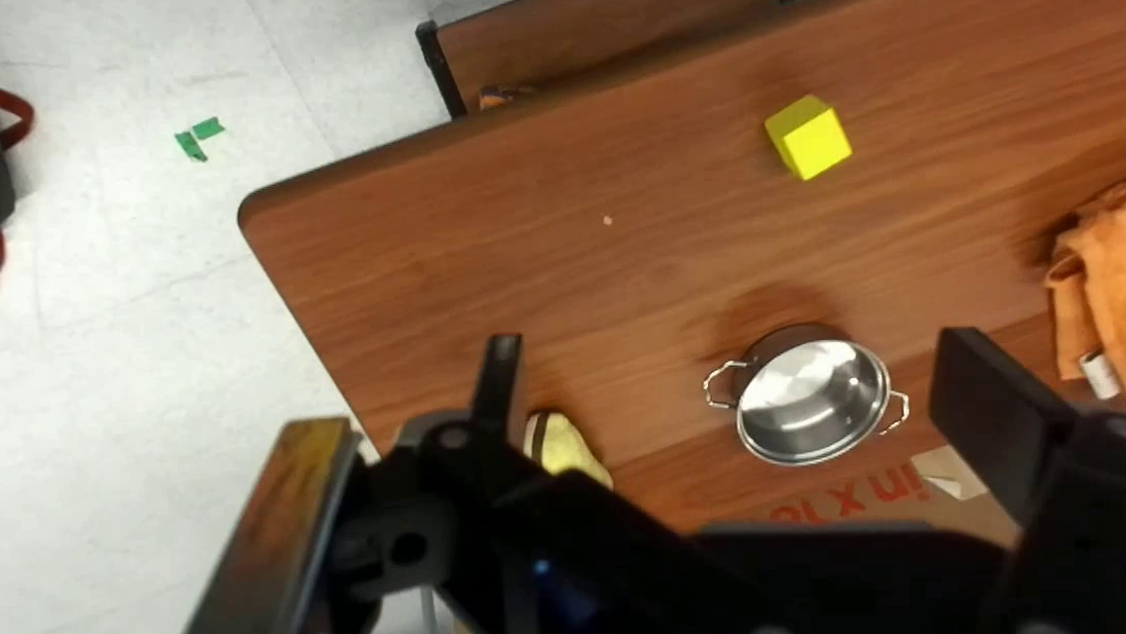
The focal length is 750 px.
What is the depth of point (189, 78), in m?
1.07
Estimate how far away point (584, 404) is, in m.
0.50
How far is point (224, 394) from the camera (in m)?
1.33
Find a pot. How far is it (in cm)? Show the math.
Position in the image: (809, 383)
Opposite edges: (742, 439), (874, 354)
Apparent size = sqrt((874 - 742)**2 + (439 - 354)**2) = 157 px
Actual size ~ 10.0 cm
Depth = focal length * actual size / apparent size = 750 * 10.0 / 157 = 47.8 cm
